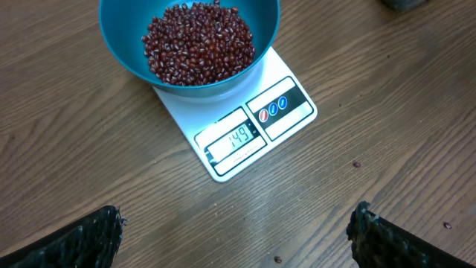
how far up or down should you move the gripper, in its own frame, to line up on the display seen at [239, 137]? 55mm down
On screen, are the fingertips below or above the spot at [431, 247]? above
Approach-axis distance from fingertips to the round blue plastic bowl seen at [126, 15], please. 206mm
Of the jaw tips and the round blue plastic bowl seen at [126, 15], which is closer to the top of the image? the round blue plastic bowl seen at [126, 15]
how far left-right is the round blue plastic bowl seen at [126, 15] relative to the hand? 116mm left
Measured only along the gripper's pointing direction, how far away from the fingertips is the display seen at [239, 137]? 182mm
